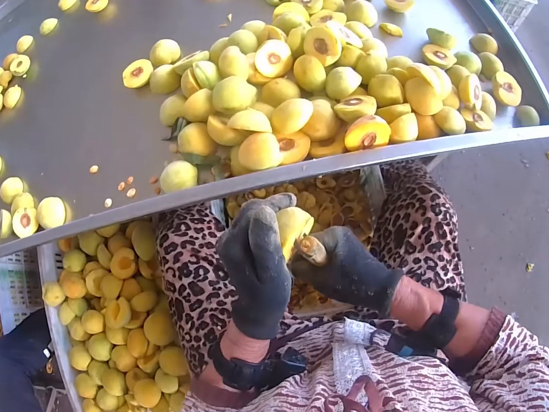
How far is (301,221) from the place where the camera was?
0.987 feet

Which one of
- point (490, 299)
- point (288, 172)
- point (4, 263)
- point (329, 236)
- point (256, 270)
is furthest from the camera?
point (490, 299)

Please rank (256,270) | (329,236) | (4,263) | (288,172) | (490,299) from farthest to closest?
(490,299)
(4,263)
(288,172)
(329,236)
(256,270)

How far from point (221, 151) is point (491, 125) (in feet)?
1.57

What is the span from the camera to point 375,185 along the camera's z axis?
59.6cm

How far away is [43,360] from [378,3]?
1134 millimetres

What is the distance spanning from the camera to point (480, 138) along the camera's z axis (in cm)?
41.7

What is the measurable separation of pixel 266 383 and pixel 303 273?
0.14 meters

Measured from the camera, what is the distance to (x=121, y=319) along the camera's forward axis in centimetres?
54.6

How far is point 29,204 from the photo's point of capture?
19.48 inches

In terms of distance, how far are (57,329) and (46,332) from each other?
0.06 m

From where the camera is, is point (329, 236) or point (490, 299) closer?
point (329, 236)

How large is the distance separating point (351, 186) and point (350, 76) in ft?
0.91

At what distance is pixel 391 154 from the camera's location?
0.42m

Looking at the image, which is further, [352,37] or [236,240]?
[352,37]

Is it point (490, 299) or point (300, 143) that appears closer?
point (300, 143)

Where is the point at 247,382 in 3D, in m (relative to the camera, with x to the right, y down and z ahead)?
(-0.025, 0.186, 0.294)

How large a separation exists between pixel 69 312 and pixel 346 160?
0.67m

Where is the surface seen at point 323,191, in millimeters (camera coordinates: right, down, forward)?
(106, -31, 670)

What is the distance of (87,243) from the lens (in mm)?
609

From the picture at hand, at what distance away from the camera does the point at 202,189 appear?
43.0cm

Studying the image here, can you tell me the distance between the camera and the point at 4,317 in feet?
1.93

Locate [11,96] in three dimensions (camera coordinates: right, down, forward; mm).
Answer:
(-664, -313, 562)
